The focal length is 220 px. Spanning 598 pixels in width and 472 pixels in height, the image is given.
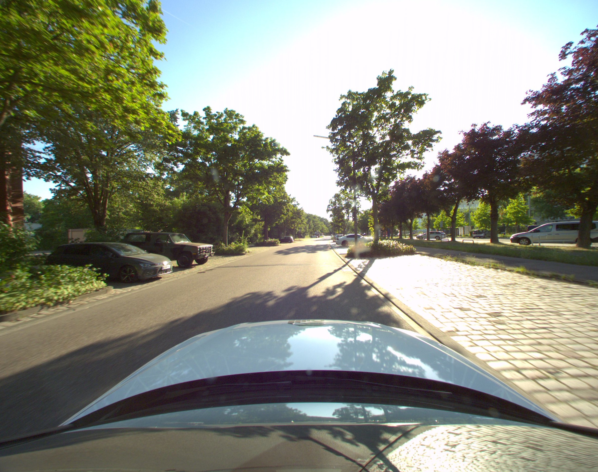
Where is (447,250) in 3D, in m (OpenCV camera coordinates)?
(9.83, 1.04, 15.19)

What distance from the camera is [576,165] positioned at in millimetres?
14800

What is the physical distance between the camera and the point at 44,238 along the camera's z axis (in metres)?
11.3

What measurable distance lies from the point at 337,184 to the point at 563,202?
12.9 meters

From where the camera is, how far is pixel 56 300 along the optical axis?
5390 mm

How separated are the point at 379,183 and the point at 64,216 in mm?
60870

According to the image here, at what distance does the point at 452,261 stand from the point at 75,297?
13.8 metres

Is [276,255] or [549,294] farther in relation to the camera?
[276,255]

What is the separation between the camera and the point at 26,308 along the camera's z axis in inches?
192

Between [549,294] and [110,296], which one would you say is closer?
[549,294]

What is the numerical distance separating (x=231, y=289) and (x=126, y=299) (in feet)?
8.97

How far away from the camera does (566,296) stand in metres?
4.74

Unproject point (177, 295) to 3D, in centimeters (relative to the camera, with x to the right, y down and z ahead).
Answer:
(-347, 166, 621)

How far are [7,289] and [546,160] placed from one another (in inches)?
905

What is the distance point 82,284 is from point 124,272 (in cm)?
180

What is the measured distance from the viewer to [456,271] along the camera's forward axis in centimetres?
804

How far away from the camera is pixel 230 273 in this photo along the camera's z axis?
32.5ft

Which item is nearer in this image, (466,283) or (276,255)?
(466,283)

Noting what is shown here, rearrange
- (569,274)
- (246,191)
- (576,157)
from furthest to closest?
(246,191)
(576,157)
(569,274)

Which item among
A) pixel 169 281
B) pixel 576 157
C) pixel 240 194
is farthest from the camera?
pixel 240 194

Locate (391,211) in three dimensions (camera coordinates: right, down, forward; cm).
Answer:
(1738, -442, 4391)

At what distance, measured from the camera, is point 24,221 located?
56.3 ft

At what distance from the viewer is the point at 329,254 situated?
18634mm
